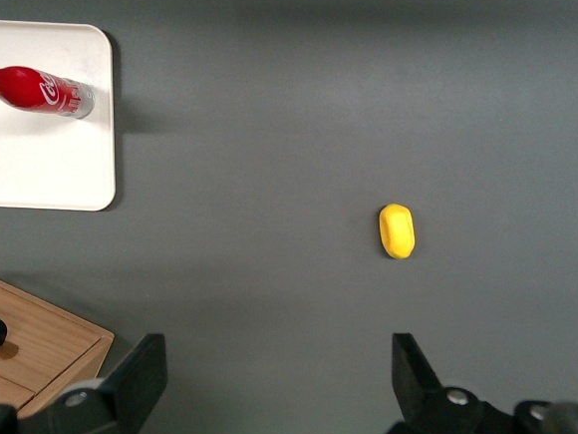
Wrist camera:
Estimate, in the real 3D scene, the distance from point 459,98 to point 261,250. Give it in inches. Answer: Approx. 15 in
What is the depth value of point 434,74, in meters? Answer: Approx. 0.55 m
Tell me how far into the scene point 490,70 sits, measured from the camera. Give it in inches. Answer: Approx. 22 in
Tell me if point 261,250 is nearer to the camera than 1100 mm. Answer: Yep
